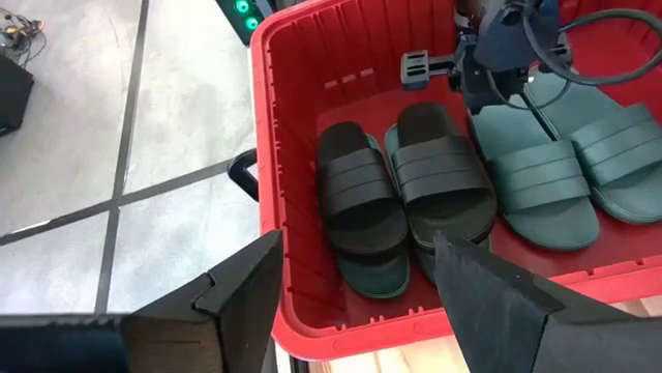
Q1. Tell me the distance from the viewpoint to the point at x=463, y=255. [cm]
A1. 8.6 centimetres.

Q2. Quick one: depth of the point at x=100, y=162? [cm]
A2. 209.8 centimetres.

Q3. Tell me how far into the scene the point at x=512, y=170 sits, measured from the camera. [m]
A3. 0.424 metres.

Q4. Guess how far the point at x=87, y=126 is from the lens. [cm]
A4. 230.8 centimetres.

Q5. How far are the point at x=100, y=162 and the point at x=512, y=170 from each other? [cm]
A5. 238.8 centimetres.

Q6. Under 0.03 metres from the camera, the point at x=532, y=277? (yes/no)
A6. No.

